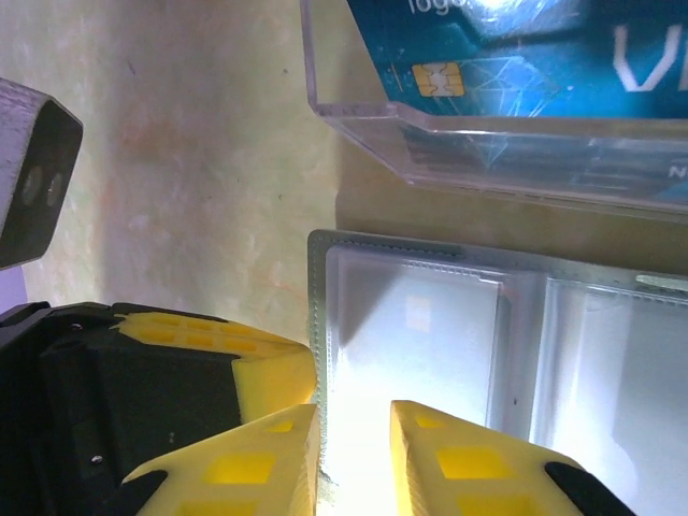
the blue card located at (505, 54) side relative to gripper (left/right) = right
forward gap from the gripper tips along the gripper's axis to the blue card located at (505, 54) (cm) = 1.7
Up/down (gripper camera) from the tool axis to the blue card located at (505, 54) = up
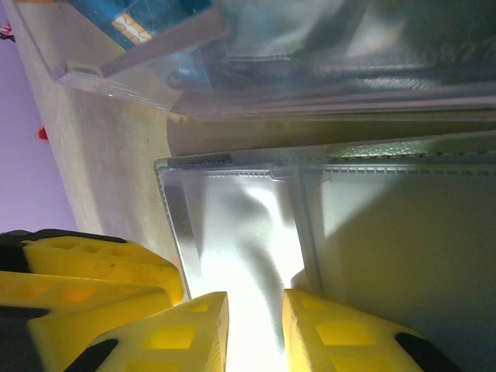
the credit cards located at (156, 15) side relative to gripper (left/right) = left
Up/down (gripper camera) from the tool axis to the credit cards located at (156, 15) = up
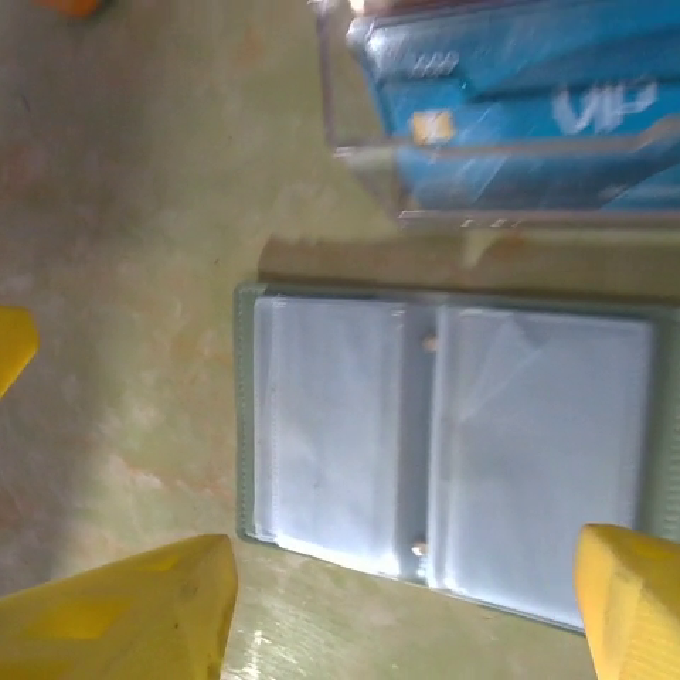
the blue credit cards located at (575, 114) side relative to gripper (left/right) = right
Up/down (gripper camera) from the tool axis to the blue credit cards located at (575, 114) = up
